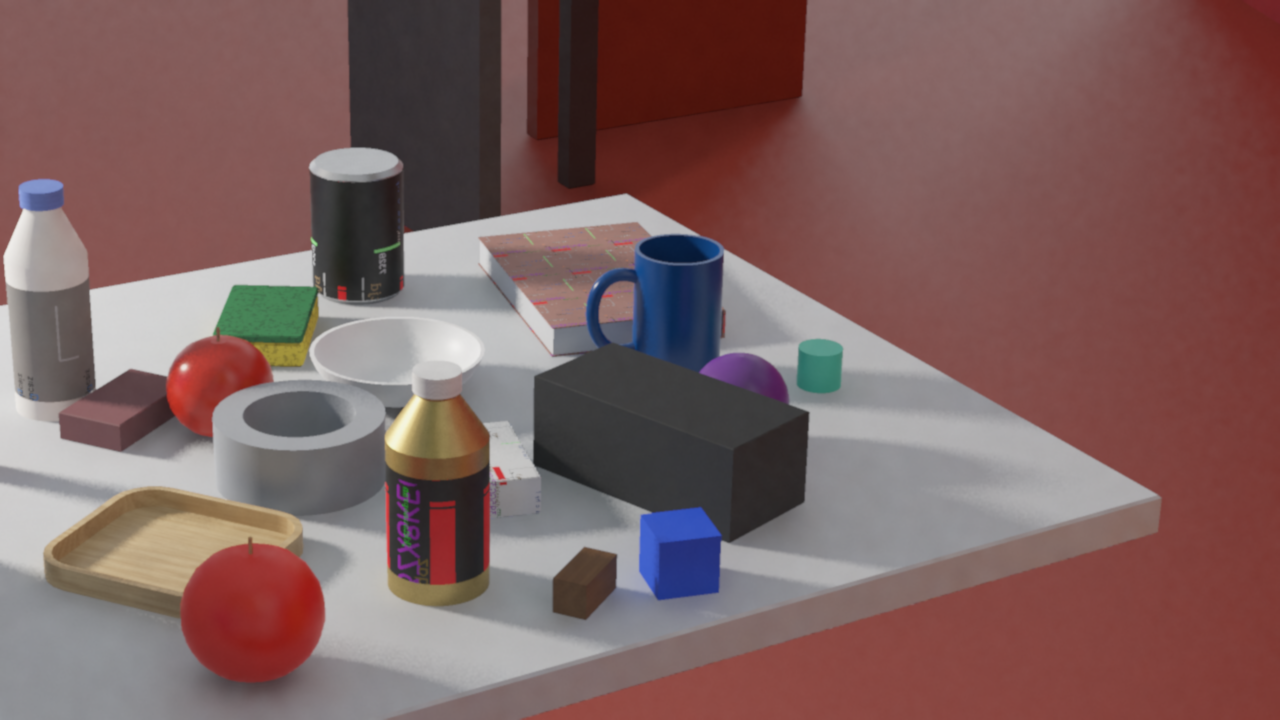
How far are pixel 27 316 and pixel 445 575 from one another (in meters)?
0.409

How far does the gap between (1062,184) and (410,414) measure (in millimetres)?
3462

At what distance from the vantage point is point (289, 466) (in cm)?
162.9

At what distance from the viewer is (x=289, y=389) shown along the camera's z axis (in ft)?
5.624

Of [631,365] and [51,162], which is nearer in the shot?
[631,365]

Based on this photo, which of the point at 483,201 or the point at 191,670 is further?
the point at 483,201

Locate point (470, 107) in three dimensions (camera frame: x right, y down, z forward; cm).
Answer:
(-28.5, -42.5, 418.5)

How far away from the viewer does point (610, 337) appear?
1.913 metres

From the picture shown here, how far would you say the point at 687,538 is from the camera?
60.63 inches

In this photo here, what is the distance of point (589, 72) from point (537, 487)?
305.8cm

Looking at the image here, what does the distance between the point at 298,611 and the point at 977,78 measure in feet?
13.851

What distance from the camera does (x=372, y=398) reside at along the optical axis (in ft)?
5.590

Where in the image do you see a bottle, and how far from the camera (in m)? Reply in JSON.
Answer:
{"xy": [48, 306], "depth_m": 1.736}

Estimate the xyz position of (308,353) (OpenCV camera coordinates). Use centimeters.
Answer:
(-25.3, -0.5, 189.5)

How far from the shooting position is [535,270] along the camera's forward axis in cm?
200.2

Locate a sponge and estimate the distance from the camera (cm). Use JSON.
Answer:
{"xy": [272, 320], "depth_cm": 188.7}

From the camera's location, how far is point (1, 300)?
4125mm

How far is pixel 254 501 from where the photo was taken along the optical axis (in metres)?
1.645

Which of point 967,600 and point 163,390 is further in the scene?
point 967,600
